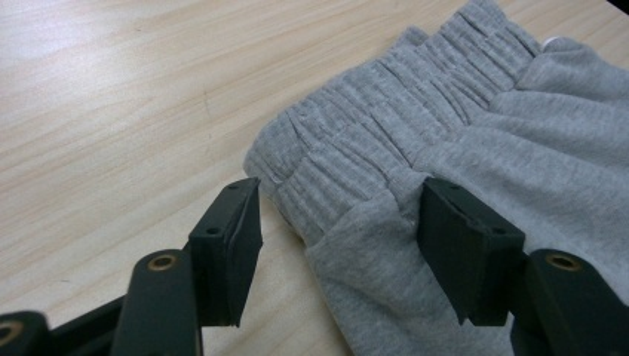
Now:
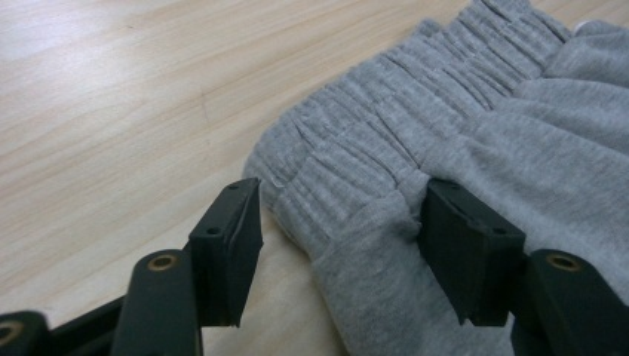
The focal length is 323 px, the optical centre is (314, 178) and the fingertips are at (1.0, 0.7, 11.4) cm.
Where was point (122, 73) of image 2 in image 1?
[131, 72]
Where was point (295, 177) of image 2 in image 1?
[292, 175]
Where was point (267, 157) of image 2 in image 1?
[266, 155]
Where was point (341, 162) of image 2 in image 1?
[334, 163]
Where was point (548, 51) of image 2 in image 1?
[519, 65]
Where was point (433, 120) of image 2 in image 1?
[423, 128]
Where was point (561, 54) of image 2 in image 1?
[531, 68]
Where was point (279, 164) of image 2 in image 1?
[276, 162]
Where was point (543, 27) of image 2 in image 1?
[516, 42]
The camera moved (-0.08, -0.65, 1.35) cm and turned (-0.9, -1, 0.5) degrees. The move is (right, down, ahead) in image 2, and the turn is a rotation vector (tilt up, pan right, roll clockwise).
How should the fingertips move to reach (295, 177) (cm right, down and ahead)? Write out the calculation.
Same point in image 1: (292, 175)
Lens distortion: small
Without the rotation = (292, 175) rotated by (0.9, 1, -0.5) degrees = (298, 170)
Parallax in y = 170 - 177 = -7 px, too small to triangulate
Depth by eye ≈ 11.8 cm
Right of the camera = (x - centre x) × depth / focal length = (295 - 314) × 11.8 / 323 = -0.7 cm
Down from the camera = (y - centre y) × depth / focal length = (177 - 178) × 11.8 / 323 = 0.0 cm
From the fingertips = (right, down, depth) - fingertips = (-0.7, 0.0, 11.8) - (1.0, 0.7, 11.4) = (-1.7, -0.7, 0.4) cm
Between the fingers? maybe
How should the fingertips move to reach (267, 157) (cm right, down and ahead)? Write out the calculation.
Same point in image 1: (266, 155)
Lens distortion: small
Without the rotation = (266, 155) rotated by (0.9, 1, -0.5) degrees = (271, 150)
Parallax in y = 150 - 157 = -7 px, too small to triangulate
Depth by eye ≈ 12.7 cm
Right of the camera = (x - centre x) × depth / focal length = (267 - 314) × 12.7 / 323 = -1.8 cm
Down from the camera = (y - centre y) × depth / focal length = (157 - 178) × 12.7 / 323 = -0.8 cm
From the fingertips = (right, down, depth) - fingertips = (-1.8, -0.8, 12.7) - (1.0, 0.7, 11.4) = (-2.8, -1.5, 1.3) cm
Between the fingers? no
